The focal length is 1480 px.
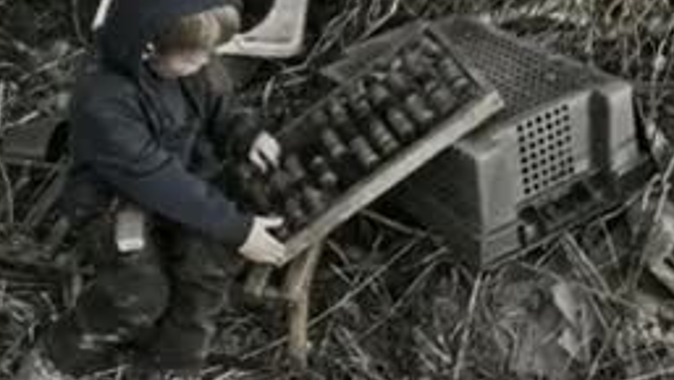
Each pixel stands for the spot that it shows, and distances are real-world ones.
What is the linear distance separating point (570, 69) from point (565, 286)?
1.59 feet

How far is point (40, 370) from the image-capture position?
128 inches

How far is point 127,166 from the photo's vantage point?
2818mm

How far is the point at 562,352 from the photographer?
329 centimetres

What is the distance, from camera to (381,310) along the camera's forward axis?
340 cm

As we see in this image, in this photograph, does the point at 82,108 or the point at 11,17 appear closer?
the point at 82,108

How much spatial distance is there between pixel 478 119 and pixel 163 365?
0.87 m

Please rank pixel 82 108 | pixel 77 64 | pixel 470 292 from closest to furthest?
pixel 82 108 < pixel 470 292 < pixel 77 64

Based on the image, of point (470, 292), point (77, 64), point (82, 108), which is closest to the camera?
point (82, 108)

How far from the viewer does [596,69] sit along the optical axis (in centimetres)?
343

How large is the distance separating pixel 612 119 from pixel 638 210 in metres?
0.23

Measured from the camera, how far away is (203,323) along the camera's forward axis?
317 cm

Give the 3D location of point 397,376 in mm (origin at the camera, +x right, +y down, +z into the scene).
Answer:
(135, 417, 3324)

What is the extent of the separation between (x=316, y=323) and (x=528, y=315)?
1.59 ft

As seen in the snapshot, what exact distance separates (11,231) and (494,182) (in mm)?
1182

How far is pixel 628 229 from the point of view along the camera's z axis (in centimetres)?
335

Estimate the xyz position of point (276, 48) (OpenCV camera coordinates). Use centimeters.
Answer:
(-15, -35, 372)

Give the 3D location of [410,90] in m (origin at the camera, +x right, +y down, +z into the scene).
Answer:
(0.16, -0.21, 3.15)

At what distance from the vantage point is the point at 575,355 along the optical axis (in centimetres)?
328

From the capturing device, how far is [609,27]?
12.3 ft

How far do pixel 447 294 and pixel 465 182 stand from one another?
13.5 inches

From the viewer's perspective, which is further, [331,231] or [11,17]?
[11,17]

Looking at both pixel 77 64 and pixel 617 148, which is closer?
pixel 617 148
